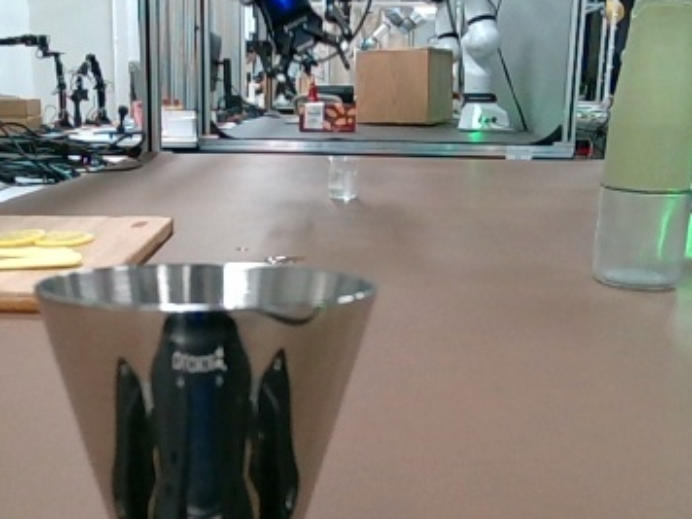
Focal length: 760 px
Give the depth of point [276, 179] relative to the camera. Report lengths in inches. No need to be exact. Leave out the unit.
53

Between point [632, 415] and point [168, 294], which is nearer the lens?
point [168, 294]

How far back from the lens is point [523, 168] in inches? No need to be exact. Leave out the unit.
64

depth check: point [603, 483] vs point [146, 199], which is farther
point [146, 199]

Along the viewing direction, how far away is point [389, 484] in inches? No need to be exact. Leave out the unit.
13

